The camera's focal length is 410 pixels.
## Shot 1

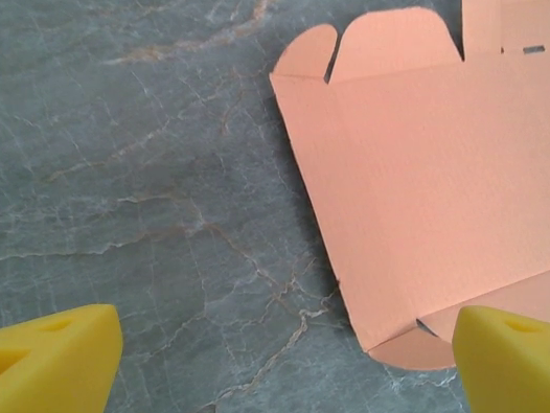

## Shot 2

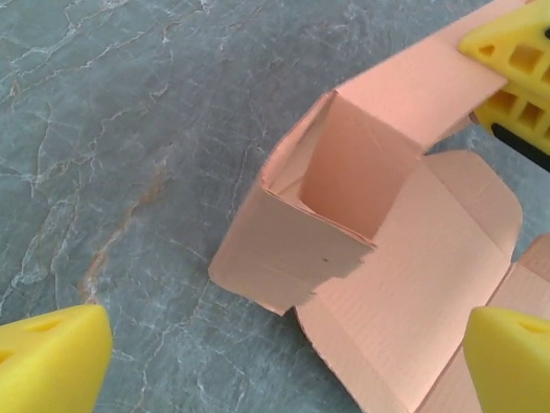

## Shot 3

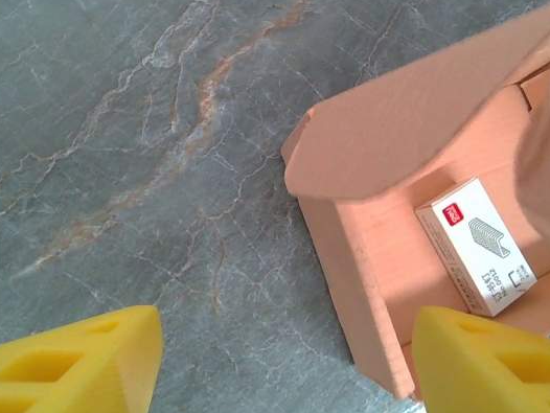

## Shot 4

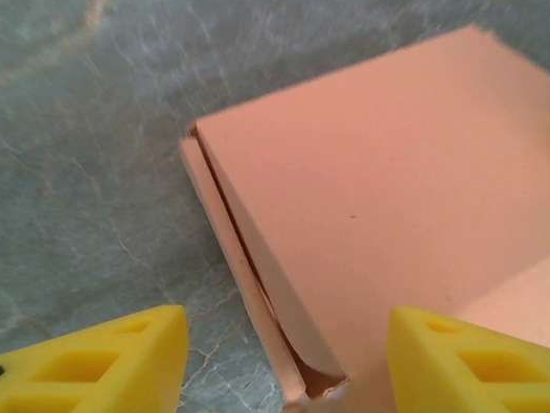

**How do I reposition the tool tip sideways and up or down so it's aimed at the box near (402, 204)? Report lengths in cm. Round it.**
right by 4, then up by 0

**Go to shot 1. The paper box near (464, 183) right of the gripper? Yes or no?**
Yes.

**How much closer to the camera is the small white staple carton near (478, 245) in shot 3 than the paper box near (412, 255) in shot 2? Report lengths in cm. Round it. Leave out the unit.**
8

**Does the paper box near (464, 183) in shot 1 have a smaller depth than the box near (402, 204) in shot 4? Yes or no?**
No.

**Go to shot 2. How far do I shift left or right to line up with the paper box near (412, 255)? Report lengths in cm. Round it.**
right by 8

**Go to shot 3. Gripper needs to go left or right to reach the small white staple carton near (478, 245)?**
right

